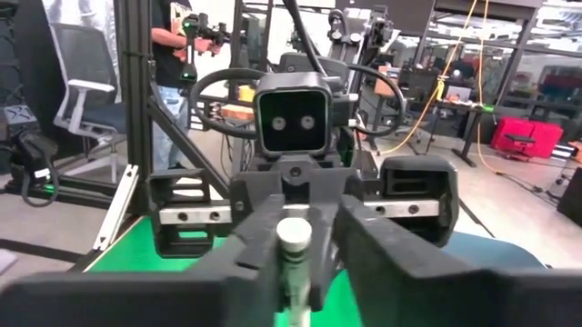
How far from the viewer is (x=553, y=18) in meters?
3.556

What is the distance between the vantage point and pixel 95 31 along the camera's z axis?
2241 mm

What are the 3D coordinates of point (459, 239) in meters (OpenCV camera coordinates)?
(0.304, 0.141, 0.525)

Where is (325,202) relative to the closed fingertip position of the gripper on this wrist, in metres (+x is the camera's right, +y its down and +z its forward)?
(0.008, 0.003, 0.046)

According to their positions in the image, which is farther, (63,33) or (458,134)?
(458,134)

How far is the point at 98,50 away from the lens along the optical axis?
225.7cm

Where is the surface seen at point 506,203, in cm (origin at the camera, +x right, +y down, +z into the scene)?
(218.4, 42.6, 294.1)

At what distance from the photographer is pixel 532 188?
3286mm

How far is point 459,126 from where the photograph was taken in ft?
13.918

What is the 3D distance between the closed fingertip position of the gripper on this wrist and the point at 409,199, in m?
0.095

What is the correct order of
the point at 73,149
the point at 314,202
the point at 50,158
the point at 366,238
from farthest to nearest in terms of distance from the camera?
the point at 73,149 → the point at 50,158 → the point at 314,202 → the point at 366,238

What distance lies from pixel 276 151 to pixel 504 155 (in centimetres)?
510.1

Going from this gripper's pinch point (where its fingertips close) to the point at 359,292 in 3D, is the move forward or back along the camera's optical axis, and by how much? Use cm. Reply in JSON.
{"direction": "back", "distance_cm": 2.3}

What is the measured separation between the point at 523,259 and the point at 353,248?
0.567 metres

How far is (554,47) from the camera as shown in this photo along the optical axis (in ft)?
12.031

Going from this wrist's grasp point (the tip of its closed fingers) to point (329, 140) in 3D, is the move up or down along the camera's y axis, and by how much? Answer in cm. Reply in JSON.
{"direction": "up", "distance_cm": 3.2}

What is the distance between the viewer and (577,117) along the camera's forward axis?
12.929 feet

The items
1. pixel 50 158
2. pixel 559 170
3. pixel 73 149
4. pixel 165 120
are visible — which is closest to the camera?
pixel 165 120

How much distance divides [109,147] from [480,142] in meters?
4.763

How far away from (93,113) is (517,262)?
252.4cm

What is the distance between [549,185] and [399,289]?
440.5cm

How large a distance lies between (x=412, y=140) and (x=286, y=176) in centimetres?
450.9

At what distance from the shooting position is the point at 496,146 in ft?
14.125

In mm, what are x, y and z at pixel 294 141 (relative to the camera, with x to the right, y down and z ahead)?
(3, -13, 198)

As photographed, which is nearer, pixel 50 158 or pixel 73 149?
pixel 50 158

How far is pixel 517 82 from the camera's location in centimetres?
392.3

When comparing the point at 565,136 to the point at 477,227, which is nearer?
the point at 477,227
